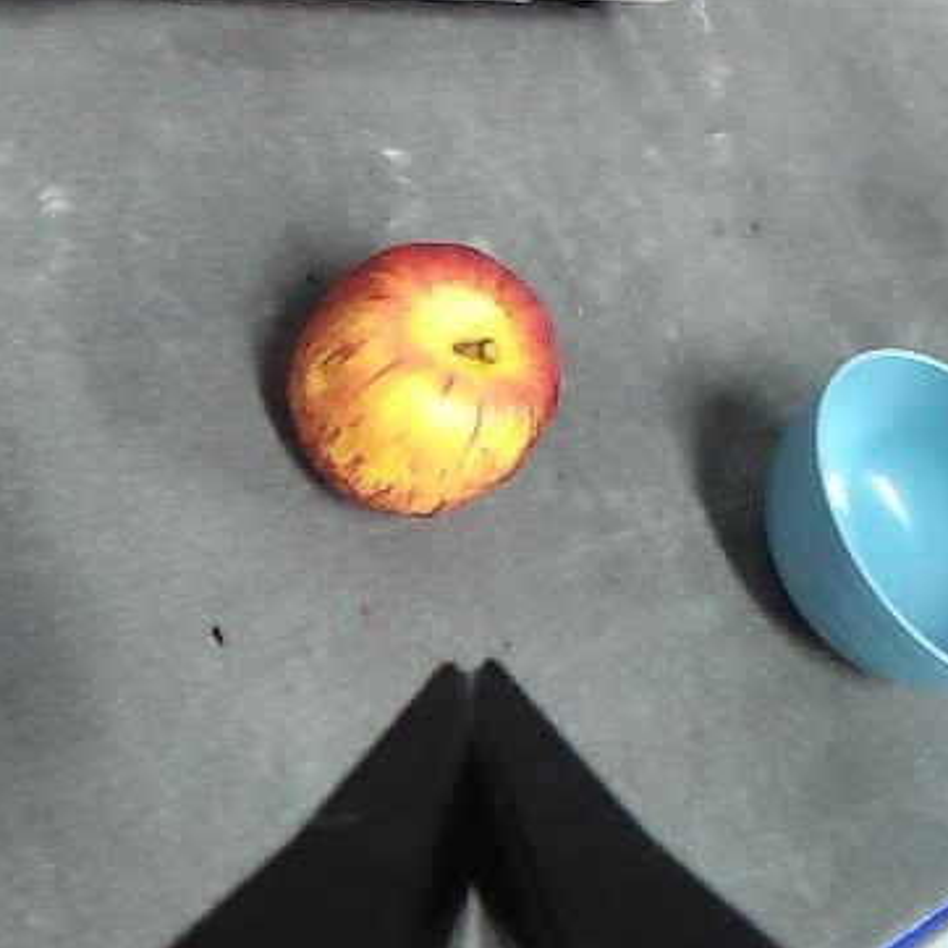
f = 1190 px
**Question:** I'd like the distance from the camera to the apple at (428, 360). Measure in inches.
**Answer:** 12.1

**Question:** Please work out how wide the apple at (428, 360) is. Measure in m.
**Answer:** 0.068

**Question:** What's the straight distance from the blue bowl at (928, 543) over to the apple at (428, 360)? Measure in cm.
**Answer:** 24.1

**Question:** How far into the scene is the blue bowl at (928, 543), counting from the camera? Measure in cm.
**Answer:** 45.0

